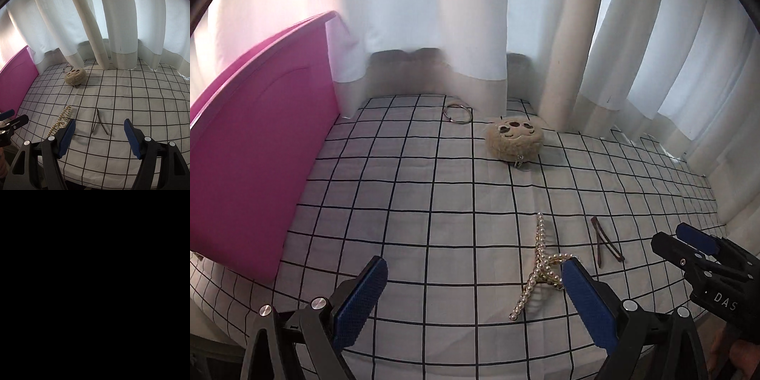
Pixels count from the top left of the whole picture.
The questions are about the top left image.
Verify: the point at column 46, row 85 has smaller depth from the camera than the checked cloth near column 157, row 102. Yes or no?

no

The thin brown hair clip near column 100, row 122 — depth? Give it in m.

0.210

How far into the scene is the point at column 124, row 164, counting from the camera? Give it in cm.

13.9

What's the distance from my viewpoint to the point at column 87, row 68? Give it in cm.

34.3

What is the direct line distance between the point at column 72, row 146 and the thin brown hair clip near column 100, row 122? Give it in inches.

3.7

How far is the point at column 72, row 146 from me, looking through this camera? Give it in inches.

7.3

